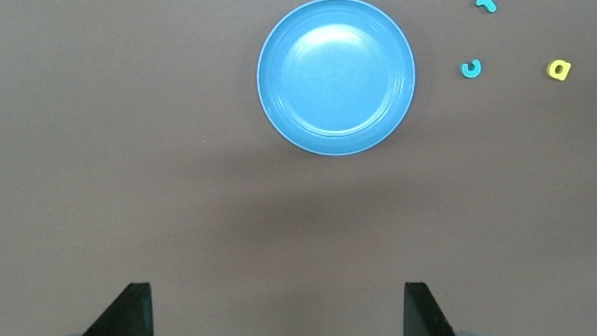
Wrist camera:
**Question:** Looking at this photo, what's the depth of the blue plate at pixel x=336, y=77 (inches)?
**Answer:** 21.6 inches

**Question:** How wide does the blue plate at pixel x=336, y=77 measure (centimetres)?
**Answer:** 19.8 centimetres

